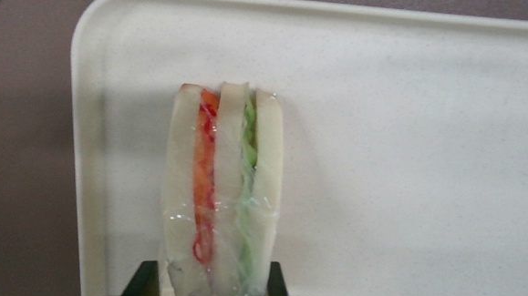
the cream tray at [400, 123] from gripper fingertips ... 118 mm.
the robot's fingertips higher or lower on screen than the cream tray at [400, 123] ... Lower.
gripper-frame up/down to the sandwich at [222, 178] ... 50 mm up.
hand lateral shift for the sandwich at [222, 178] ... 5 mm right.
